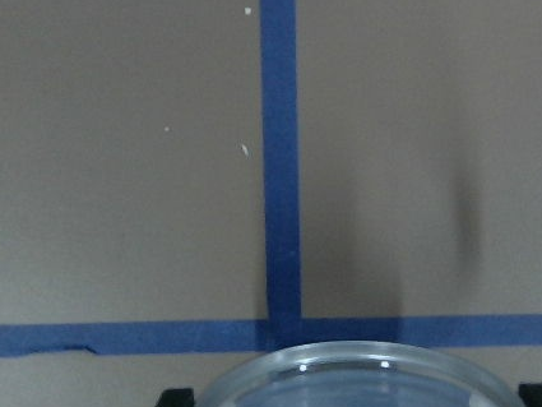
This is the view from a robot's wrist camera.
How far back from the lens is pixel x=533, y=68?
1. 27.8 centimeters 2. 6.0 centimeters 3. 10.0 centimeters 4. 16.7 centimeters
4
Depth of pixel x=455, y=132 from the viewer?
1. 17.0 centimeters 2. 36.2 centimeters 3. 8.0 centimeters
1
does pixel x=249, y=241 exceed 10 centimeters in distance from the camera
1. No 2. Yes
2
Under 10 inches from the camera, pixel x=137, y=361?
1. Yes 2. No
1
